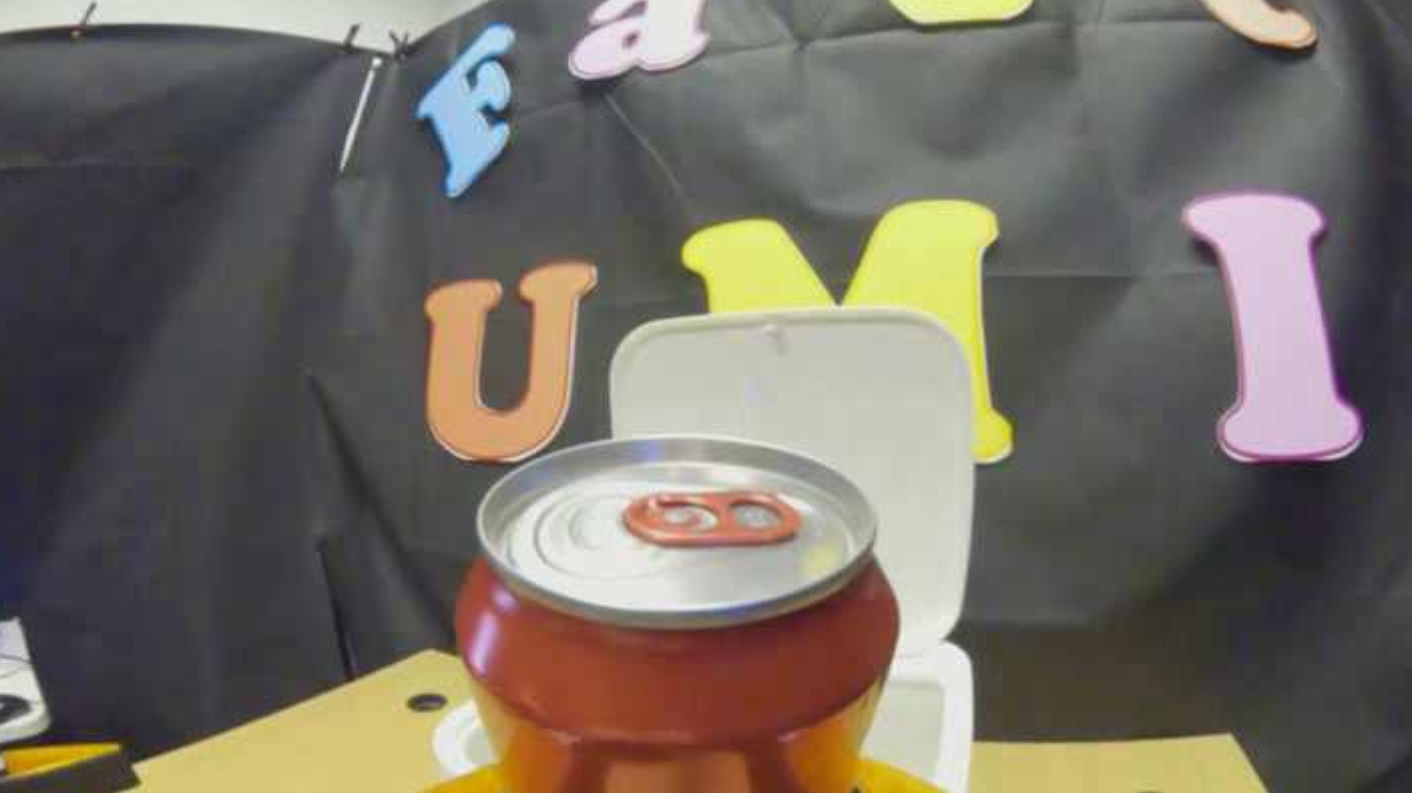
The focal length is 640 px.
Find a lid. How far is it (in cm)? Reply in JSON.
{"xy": [667, 529], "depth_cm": 8.8}
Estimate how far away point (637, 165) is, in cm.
73.5
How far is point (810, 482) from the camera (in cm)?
10.2
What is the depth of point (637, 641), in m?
0.074
